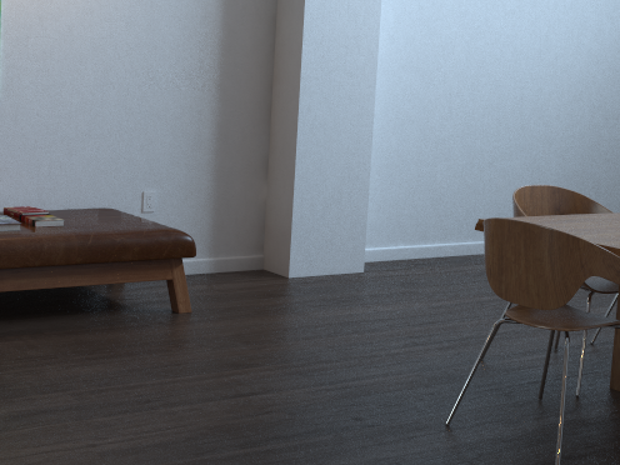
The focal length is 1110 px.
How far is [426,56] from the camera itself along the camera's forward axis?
25.5 feet

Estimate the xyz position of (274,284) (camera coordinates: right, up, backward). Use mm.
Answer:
(-219, -314, -6766)

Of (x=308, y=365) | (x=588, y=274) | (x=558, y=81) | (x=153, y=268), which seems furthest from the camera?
(x=558, y=81)

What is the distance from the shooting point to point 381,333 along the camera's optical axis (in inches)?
225

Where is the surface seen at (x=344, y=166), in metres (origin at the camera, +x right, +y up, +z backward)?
(0.22, 0.42, -7.11)

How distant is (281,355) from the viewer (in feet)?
17.0

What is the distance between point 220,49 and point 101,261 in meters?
1.86

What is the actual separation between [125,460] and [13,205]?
2.80 m

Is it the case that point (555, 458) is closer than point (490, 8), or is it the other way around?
point (555, 458)

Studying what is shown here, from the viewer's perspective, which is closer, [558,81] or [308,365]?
[308,365]

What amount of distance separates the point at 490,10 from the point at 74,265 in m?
3.98

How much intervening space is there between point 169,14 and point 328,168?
1.40 m

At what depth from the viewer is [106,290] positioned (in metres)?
6.28

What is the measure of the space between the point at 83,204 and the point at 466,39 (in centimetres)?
314

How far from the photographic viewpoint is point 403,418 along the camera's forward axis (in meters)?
4.39

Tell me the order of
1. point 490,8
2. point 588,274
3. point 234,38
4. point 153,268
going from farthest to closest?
point 490,8, point 234,38, point 153,268, point 588,274

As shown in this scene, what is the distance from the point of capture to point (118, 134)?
6.46m

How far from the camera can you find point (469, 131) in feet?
26.6

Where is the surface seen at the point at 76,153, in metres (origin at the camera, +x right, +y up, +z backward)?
(-1.35, 0.46, -6.33)

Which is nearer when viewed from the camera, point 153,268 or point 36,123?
point 153,268

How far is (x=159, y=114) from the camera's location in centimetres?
660

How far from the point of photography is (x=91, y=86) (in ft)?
20.7

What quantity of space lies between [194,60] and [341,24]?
97cm
